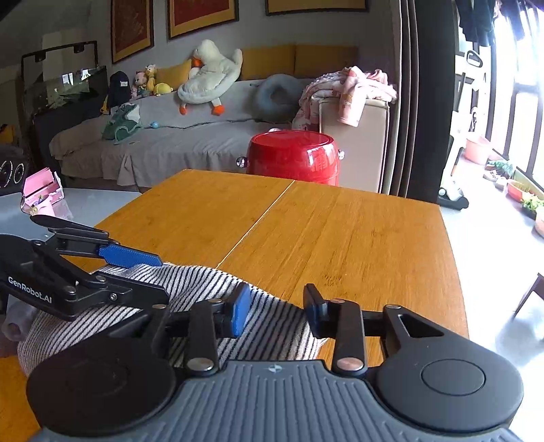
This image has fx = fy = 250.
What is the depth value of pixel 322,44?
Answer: around 1299 millimetres
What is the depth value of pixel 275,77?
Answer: around 1288 millimetres
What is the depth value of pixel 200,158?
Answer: around 1069 millimetres
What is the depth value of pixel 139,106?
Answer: around 1802 millimetres
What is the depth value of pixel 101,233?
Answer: around 197 millimetres
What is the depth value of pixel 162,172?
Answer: around 1203 millimetres
